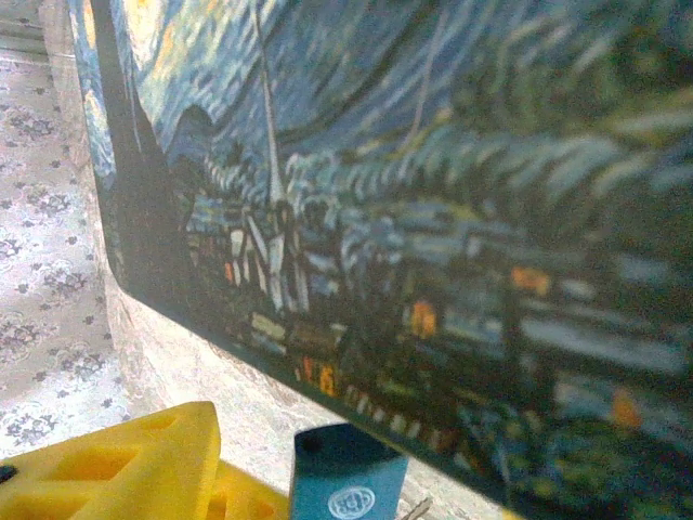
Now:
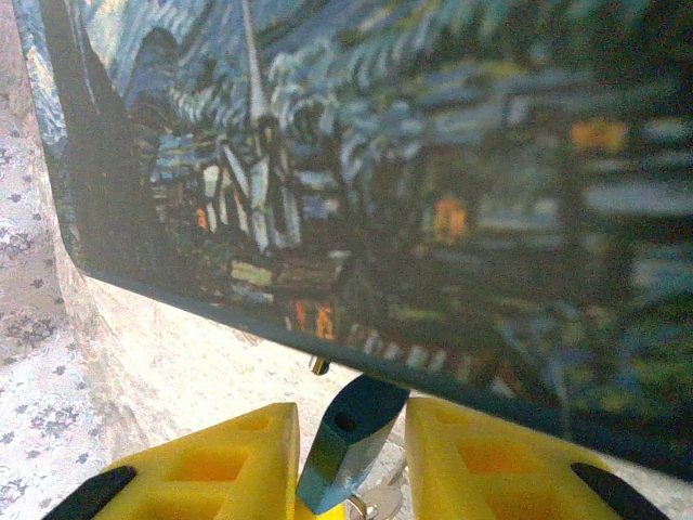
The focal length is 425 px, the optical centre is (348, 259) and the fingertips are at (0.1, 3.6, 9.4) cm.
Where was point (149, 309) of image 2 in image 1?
[191, 357]
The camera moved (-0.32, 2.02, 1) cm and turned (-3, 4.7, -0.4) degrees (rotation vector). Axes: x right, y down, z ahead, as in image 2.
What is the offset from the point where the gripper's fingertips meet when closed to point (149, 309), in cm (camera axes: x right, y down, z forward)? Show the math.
In image 1: (191, 357)
Lens distortion: small
Corrected for the turn = (191, 357) rotated by (3, -4.7, 0.4) degrees = (151, 336)
Disparity in y = 336 - 309 = 27 px
Pixels from centre = 336 - 259 = 77 px
Depth = (focal length * move down - pixels from centre * move ahead) / disparity = (425 * 2.02 - 77 * 1) / 27 = (858.5 - 77) / 27 = 781.5 / 27 = 28.9 cm
Right of the camera = (x - centre x) * depth / focal length = (149 - 348) * 28.9 / 425 = -13.5 cm
Down from the camera = (y - centre y) * depth / focal length = (309 - 259) * 28.9 / 425 = 3.4 cm
Offset = (right, down, depth) - fingertips = (-13.5, 3.4, 28.9) - (0.1, 3.6, 9.4) = (-13.6, -0.2, 19.5) cm
Between the fingers? no
